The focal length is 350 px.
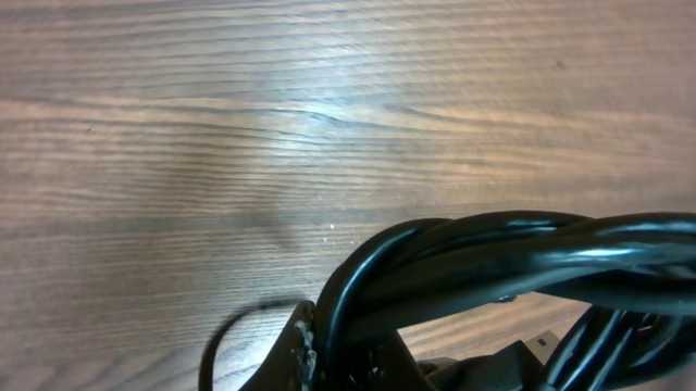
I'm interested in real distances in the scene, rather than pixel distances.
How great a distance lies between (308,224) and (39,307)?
17.0 centimetres

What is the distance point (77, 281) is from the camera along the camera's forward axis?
215mm

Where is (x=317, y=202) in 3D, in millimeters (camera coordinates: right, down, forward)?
(-22, 4, 245)

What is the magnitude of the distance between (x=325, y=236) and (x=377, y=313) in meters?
0.171

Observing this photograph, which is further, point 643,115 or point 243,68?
point 643,115

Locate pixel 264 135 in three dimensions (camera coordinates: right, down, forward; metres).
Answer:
(-0.055, -0.040, 0.229)

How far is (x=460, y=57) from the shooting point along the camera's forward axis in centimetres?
25.5

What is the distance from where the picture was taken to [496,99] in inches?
10.57

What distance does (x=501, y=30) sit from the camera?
0.261 m

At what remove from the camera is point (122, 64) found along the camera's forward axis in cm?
20.3

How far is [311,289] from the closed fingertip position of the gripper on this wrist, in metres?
0.165

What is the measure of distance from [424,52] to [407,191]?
0.326 feet

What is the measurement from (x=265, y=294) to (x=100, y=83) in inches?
6.50

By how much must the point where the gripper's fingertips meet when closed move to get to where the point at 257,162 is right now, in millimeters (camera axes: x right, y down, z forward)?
(-59, -56, 136)

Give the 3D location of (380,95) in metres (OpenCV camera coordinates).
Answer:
(0.021, -0.070, 0.245)

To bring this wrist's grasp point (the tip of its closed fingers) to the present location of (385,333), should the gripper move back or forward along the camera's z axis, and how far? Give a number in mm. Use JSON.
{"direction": "back", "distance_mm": 21}

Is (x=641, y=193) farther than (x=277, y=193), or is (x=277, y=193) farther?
(x=641, y=193)

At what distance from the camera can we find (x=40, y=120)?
0.197 m

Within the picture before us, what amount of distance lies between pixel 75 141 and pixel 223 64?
0.096 m

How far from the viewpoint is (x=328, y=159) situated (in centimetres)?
24.3

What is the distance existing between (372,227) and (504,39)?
17.1cm

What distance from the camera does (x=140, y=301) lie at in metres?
0.226

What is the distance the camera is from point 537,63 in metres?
0.273

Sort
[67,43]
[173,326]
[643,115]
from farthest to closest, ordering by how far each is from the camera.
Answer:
[643,115] → [173,326] → [67,43]

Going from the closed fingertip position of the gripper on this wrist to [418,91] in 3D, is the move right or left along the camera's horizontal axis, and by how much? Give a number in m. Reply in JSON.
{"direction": "right", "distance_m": 0.050}

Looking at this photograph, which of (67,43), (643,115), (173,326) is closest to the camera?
(67,43)

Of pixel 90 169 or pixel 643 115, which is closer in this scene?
pixel 90 169
